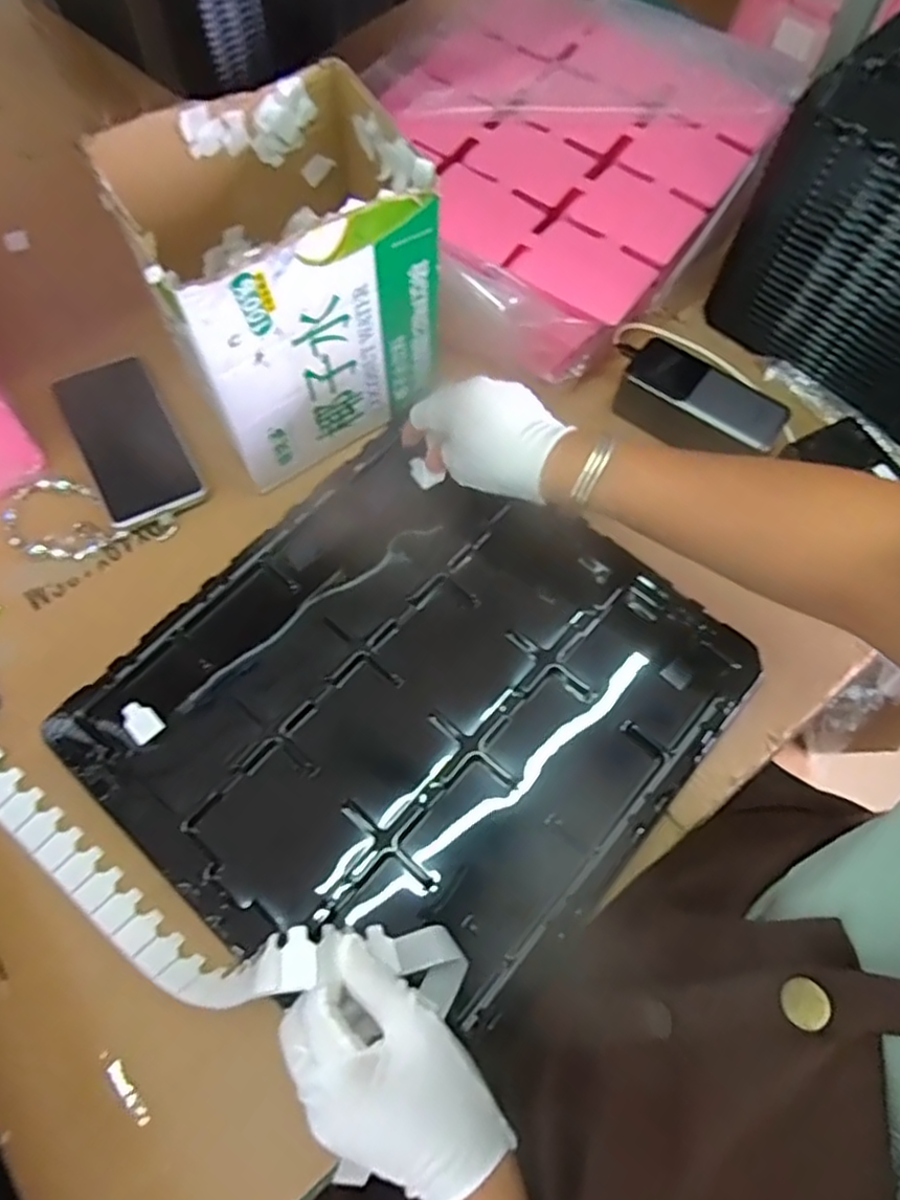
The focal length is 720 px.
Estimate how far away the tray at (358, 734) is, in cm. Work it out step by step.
Opposite edges: (622, 549), (225, 951)
Real size ≈ 39.2 cm
Size in the image = √((622 - 225)² + (951 - 549)²) = 565 px
Distance = focal length × real size / size in the image = 720 × 39.2 / 565 = 50.0 cm
